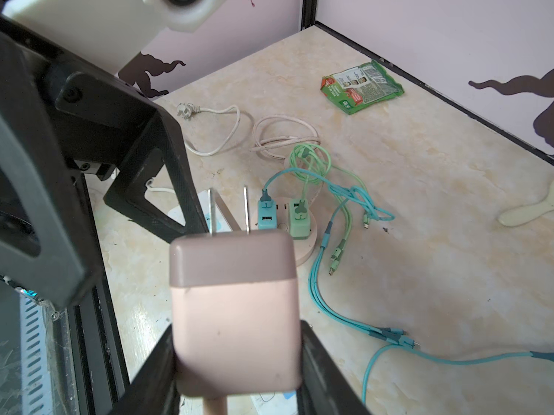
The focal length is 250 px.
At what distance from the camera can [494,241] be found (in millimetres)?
411

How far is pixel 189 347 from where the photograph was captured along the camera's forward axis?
2.94 inches

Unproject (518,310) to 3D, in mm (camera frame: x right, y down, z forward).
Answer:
(290, 117, 368)

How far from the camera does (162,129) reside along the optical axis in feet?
0.446

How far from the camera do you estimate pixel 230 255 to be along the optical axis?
0.078 m

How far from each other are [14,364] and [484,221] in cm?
70.3

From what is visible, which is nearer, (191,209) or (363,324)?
(191,209)

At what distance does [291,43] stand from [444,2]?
1.079 ft

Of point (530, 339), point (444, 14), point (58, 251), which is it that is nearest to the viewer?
point (58, 251)

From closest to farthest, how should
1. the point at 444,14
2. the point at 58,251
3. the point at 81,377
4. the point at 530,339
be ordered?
the point at 58,251, the point at 81,377, the point at 530,339, the point at 444,14

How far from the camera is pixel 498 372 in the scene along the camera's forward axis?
1.101ft

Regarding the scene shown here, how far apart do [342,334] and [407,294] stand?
0.343ft

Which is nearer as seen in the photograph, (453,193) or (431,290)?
(431,290)

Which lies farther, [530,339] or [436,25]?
[436,25]

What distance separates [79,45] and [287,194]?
366 mm

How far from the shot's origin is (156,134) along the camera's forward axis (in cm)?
13.7

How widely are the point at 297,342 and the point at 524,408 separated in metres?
0.381

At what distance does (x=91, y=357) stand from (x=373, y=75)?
0.710 metres

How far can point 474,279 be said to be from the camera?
1.264ft

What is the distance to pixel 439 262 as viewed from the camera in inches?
15.55

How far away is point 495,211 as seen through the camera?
435 mm

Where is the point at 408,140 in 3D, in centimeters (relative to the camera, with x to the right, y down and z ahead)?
(23.8, -12.0, 50.4)

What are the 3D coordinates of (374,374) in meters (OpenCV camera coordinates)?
(0.110, 0.184, 0.328)
